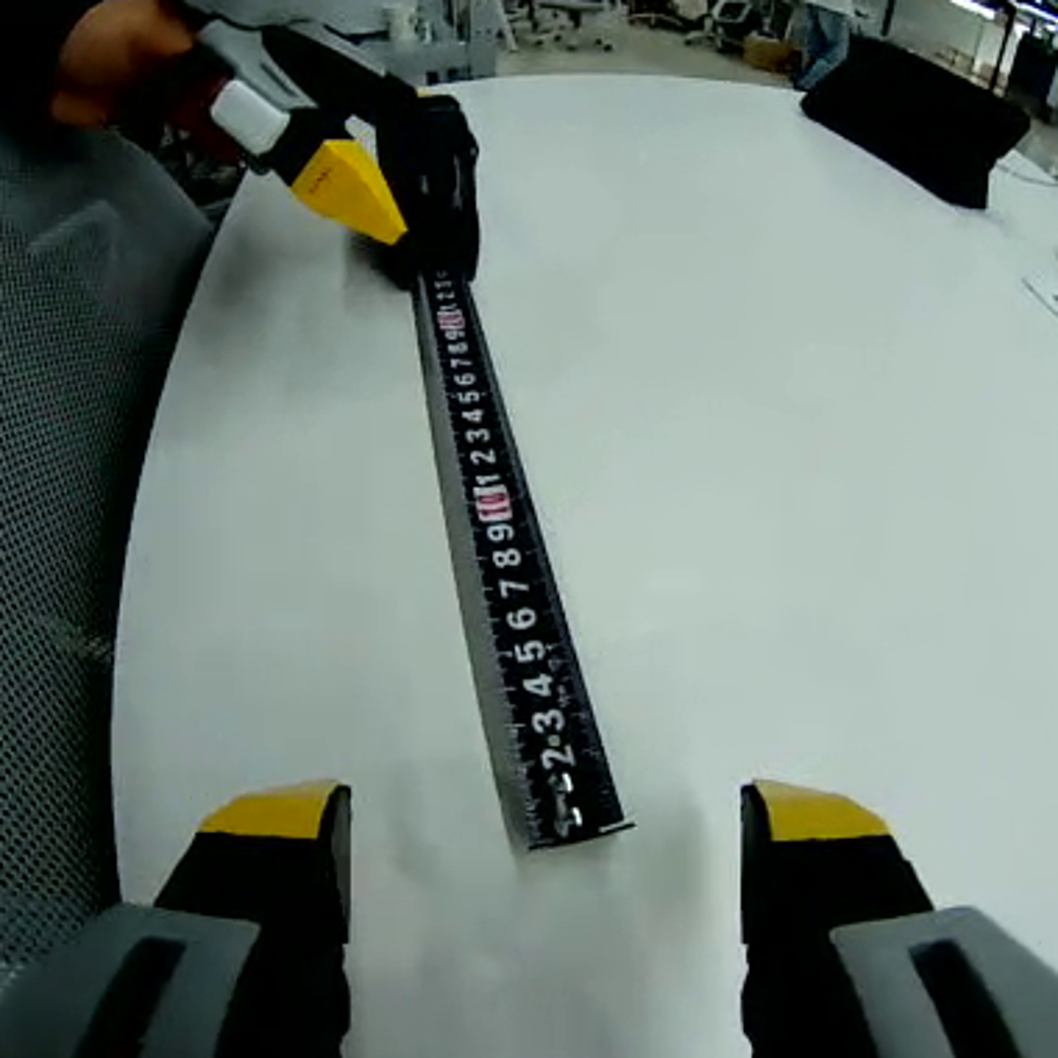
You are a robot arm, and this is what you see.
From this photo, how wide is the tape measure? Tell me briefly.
The estimated width of the tape measure is 27 mm.
